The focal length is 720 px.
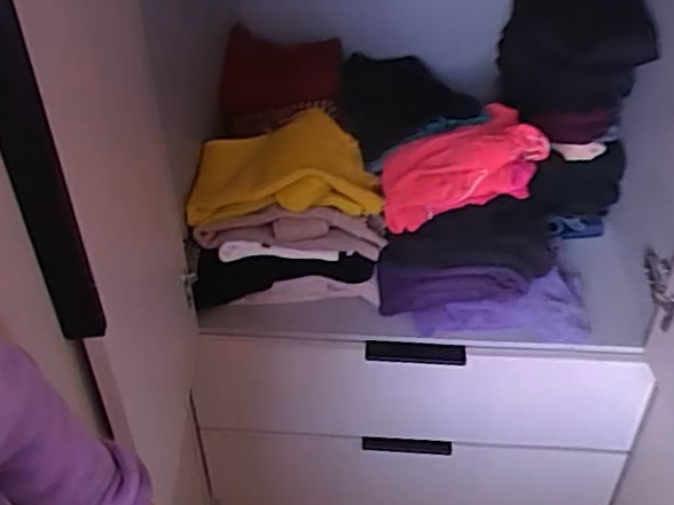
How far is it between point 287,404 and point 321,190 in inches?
14.91

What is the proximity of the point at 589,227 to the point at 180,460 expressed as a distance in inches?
33.20

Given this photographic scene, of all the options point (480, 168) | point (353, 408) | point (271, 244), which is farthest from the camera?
point (353, 408)

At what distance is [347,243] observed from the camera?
1.097 meters

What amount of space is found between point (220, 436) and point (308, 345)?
0.932 feet

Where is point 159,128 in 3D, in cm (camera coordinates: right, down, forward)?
(-24.5, -17.1, 99.6)

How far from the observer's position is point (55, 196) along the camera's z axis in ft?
1.858

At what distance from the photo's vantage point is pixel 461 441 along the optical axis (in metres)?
1.242

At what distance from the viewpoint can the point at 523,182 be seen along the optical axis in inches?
39.39

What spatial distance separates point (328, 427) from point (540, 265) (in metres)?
0.459

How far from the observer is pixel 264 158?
107.6 cm

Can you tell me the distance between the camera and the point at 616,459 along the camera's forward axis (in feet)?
4.002

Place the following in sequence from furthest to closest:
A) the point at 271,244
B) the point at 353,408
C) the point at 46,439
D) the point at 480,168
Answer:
the point at 353,408 → the point at 271,244 → the point at 480,168 → the point at 46,439

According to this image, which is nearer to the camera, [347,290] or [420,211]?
[420,211]

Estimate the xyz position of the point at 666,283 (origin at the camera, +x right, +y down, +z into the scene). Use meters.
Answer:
(0.472, 0.044, 1.045)

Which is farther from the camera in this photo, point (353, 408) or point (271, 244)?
point (353, 408)

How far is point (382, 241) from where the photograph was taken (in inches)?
43.77

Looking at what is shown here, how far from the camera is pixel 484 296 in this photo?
1.096m

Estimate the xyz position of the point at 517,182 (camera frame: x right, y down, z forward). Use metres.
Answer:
(0.248, -0.096, 0.999)

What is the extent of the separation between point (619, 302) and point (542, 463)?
1.417ft

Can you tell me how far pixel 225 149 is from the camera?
1109 millimetres

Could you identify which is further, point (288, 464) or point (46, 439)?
point (288, 464)

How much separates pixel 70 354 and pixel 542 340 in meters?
0.708
